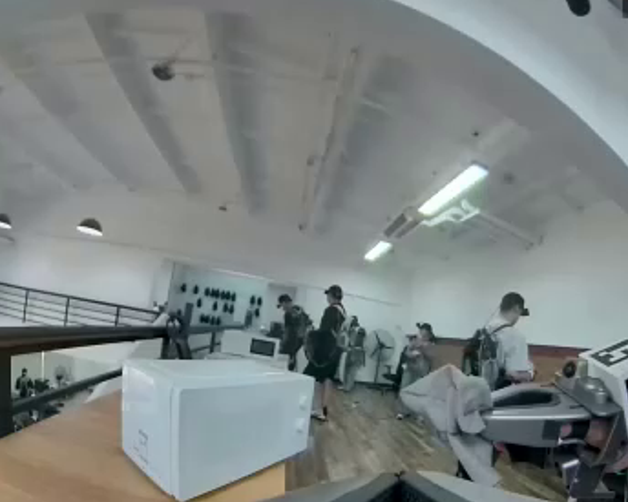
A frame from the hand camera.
Question: nearer the camera? the surface at x=453, y=104 or the surface at x=364, y=146
(A) the surface at x=453, y=104
(B) the surface at x=364, y=146
Answer: A

Question: nearer the camera? the surface at x=535, y=422 or the surface at x=256, y=267
(A) the surface at x=535, y=422
(B) the surface at x=256, y=267
Answer: A

Question: nearer the camera? the surface at x=309, y=265 or the surface at x=360, y=188
(A) the surface at x=360, y=188
(B) the surface at x=309, y=265
Answer: A

Question: Can you tell how far the surface at x=276, y=232 is from the camera?
(A) 628 centimetres
(B) 1229 centimetres
Answer: A

Question: How distant is the surface at x=309, y=265 from the surface at x=276, y=232?
(A) 69 centimetres
(B) 100 centimetres
Answer: B

Question: what's the real distance the surface at x=364, y=146 to the surface at x=453, y=104
(A) 326 centimetres
(B) 207 centimetres
(C) 132 centimetres
(D) 513 centimetres
Answer: C

